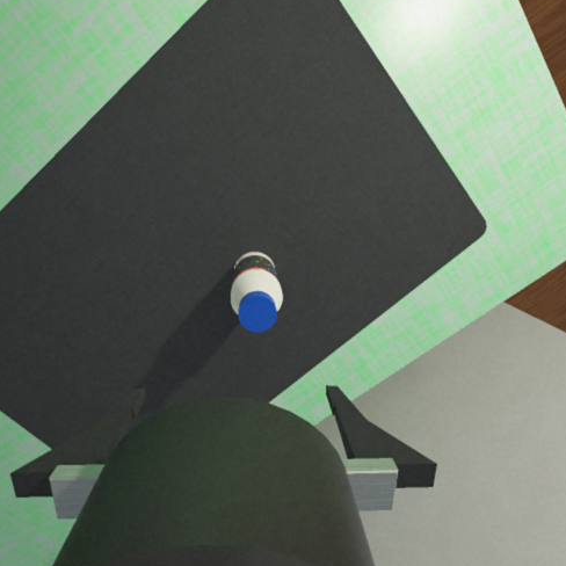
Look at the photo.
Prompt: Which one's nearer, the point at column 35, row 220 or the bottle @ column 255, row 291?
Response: The bottle @ column 255, row 291 is closer to the camera.

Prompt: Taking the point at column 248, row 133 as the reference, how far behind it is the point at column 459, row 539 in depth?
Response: 7.6 inches farther.

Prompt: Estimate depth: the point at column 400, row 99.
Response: Maybe 13.6 inches.

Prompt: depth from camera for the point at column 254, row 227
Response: 14.5 inches, roughly.

